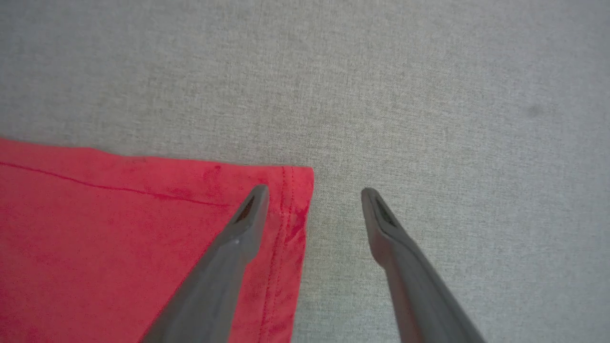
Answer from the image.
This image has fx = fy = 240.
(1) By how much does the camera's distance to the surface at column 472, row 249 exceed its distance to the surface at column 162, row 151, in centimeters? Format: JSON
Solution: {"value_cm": 2.3}
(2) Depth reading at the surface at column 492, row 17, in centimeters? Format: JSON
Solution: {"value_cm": 17.0}
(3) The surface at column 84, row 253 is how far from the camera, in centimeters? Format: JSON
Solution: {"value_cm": 12.1}
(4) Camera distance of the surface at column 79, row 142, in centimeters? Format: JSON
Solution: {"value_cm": 12.5}
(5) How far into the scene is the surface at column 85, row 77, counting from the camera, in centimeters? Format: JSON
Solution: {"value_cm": 12.7}
